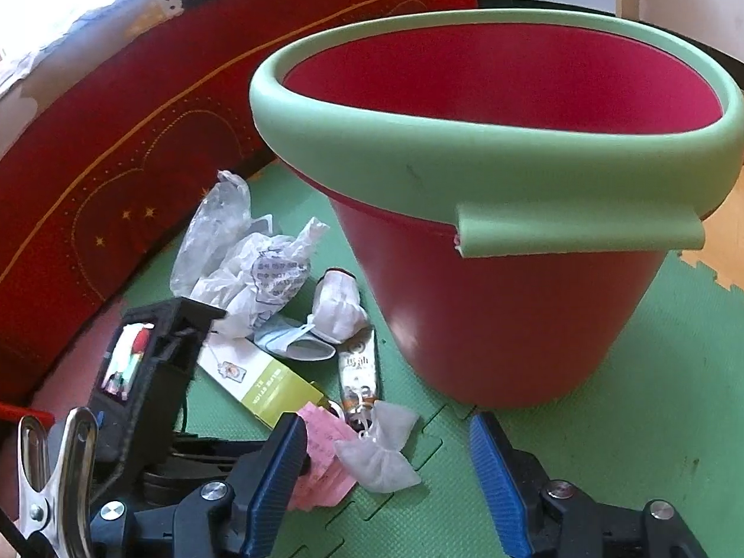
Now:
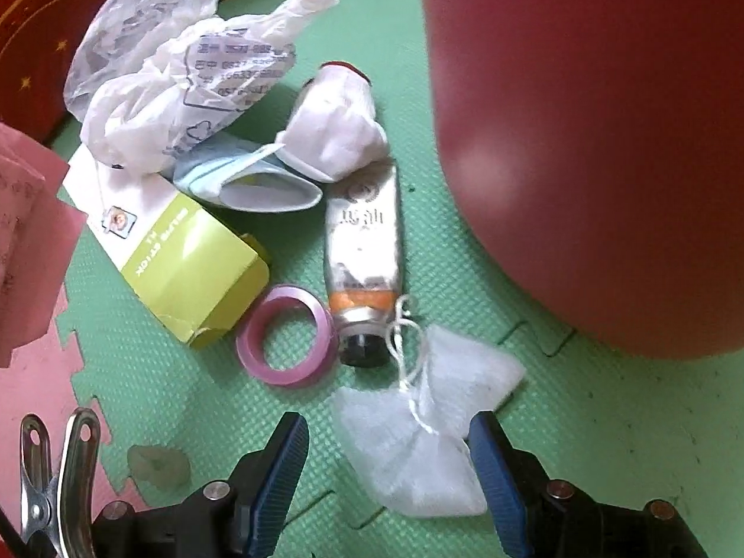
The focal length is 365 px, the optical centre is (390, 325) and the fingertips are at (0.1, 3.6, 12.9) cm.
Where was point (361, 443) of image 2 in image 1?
[355, 468]
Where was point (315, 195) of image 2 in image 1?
[332, 351]
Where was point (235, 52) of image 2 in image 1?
[278, 268]
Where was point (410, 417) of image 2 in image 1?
[377, 448]
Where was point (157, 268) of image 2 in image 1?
[265, 399]
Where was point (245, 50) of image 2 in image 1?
[283, 265]
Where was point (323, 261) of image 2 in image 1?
[339, 386]
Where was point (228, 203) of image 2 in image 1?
[290, 356]
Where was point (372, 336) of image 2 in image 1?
[365, 419]
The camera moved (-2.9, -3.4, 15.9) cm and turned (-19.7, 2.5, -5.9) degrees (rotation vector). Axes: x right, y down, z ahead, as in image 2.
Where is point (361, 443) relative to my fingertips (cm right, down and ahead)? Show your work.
In image 1: (355, 468)
Lens distortion: too large to triangulate
Depth by eye ≈ 14.1 cm
Right of the camera = (x - centre x) × depth / focal length = (361 - 390) × 14.1 / 365 = -1.1 cm
Down from the camera = (y - centre y) × depth / focal length = (443 - 325) × 14.1 / 365 = 4.6 cm
Offset = (right, down, depth) - fingertips = (-1.1, 4.6, 14.1) - (0.1, 3.6, 12.9) = (-1.2, 1.0, 1.2) cm
Between the fingers? maybe
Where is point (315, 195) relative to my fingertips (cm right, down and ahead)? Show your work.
In image 1: (332, 351)
Lens distortion: too large to triangulate
Depth by eye ≈ 17.4 cm
Right of the camera ≈ -3.8 cm
Down from the camera ≈ -6.6 cm
Offset = (right, down, depth) - fingertips = (-3.8, -6.6, 17.4) - (0.1, 3.6, 12.9) = (-3.9, -10.2, 4.5) cm
Between the fingers? no
